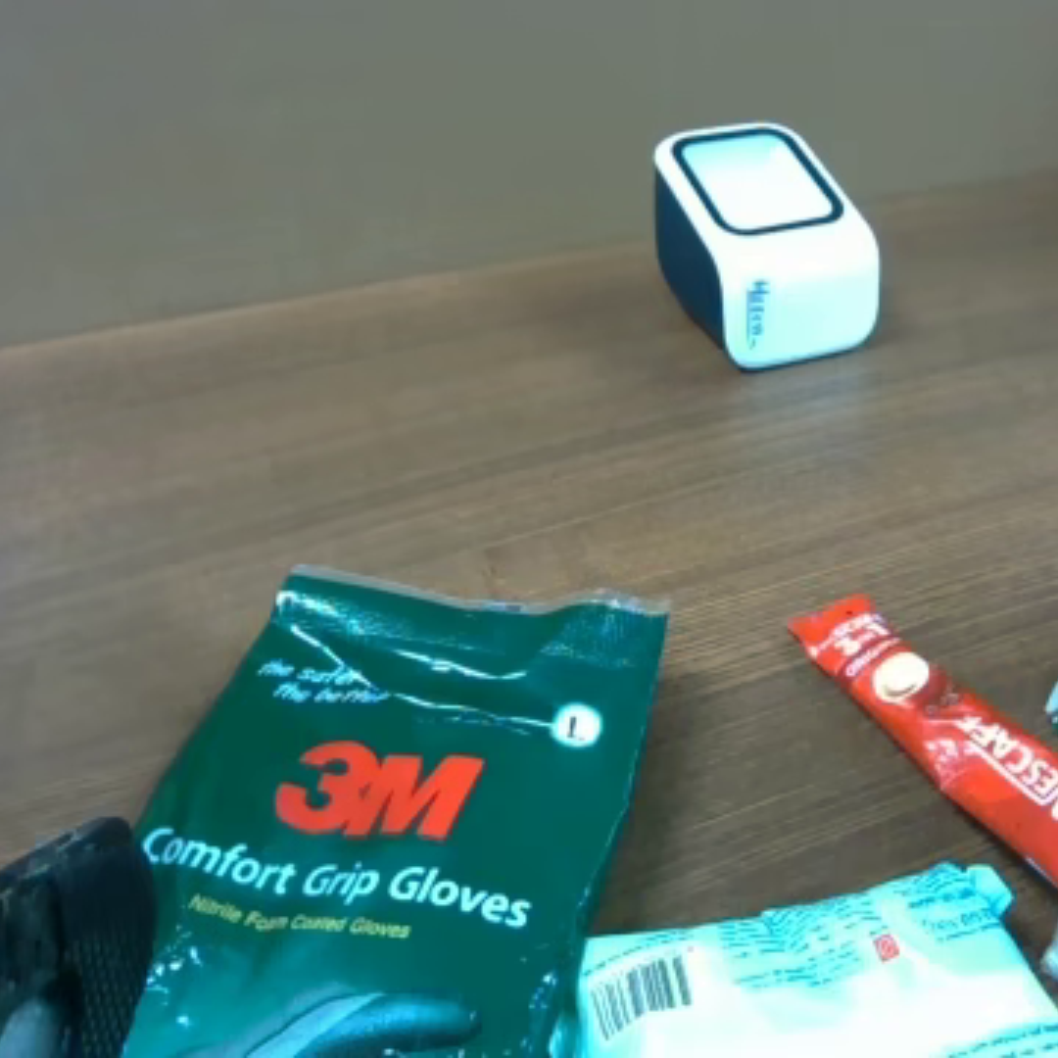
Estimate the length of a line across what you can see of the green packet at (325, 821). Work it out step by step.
Actual size ≈ 13.2 cm
Edge pixels: (149, 807), (612, 845)
Size in the image = √((612 − 149)² + (845 − 807)²) = 465 px
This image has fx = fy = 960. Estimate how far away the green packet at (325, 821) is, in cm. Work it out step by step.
Depth = focal length × actual size / size in the image = 960 × 13.2 / 465 = 27.3 cm
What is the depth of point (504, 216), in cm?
59.0
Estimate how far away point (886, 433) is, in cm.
44.0
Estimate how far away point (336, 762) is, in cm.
27.4
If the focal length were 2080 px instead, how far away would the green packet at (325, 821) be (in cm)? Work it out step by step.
Depth = focal length × actual size / size in the image = 2080 × 13.2 / 465 = 59.0 cm
